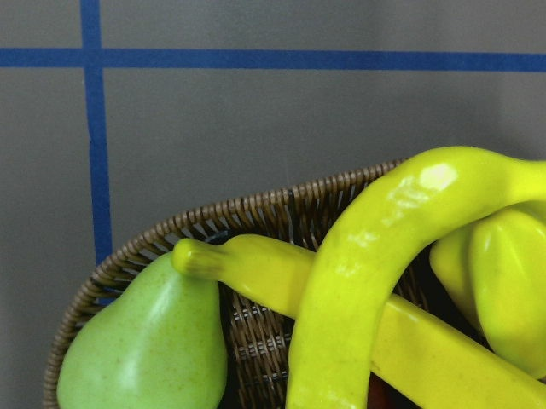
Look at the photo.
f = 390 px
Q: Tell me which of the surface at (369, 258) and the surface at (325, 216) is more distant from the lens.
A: surface at (325, 216)
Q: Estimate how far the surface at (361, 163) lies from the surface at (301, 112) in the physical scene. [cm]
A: 4.5
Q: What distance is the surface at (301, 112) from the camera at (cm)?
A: 22.0
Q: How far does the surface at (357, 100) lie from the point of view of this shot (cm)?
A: 22.0
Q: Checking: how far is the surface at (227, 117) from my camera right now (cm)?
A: 21.9
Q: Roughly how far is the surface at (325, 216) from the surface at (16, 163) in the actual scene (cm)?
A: 17.3
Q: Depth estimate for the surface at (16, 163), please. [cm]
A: 21.8
